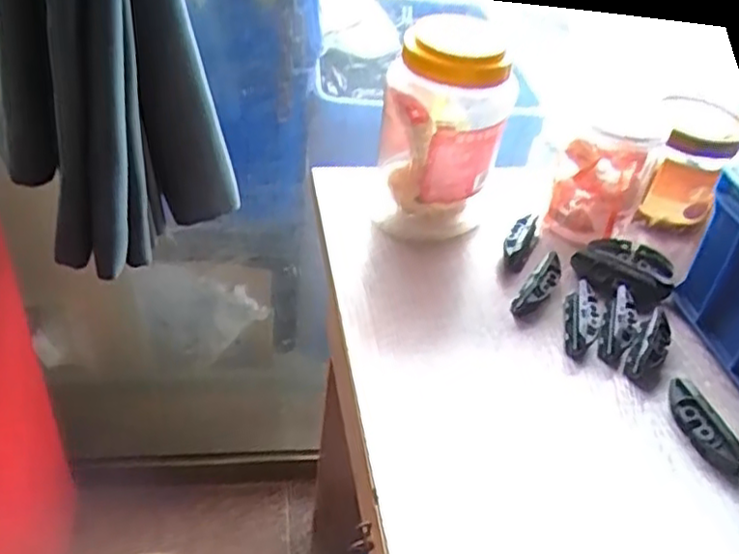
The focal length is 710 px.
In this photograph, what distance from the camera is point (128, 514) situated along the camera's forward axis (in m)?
1.278

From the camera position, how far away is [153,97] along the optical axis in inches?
20.53

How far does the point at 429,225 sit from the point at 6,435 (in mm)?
556

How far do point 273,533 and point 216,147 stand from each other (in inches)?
34.09

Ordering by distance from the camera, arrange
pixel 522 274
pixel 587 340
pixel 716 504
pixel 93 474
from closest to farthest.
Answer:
pixel 716 504 < pixel 587 340 < pixel 522 274 < pixel 93 474

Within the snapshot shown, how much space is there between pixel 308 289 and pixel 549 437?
2.713 ft

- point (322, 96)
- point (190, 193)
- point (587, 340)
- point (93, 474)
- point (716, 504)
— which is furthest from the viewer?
point (93, 474)

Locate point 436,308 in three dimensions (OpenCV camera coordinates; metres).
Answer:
(0.052, 0.025, 0.554)

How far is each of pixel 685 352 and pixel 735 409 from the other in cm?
5.5

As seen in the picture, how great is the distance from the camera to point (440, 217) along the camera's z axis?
61.3 cm

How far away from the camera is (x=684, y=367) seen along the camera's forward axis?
1.718 ft

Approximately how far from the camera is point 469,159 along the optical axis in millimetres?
564

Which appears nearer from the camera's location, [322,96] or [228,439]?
[322,96]

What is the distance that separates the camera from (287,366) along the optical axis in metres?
1.429

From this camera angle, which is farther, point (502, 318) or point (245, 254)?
point (245, 254)

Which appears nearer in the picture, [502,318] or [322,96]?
[502,318]

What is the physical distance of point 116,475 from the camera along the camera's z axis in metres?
1.280

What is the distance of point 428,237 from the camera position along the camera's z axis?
0.608 m

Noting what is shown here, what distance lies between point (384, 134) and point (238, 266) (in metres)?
0.803

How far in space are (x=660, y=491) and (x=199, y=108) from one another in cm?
41.4

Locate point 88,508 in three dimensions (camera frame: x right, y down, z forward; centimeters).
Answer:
(-51.4, 42.3, 128.9)

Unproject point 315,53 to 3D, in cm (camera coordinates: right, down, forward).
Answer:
(-7.8, -32.1, 101.3)

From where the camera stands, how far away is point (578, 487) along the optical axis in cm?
44.2
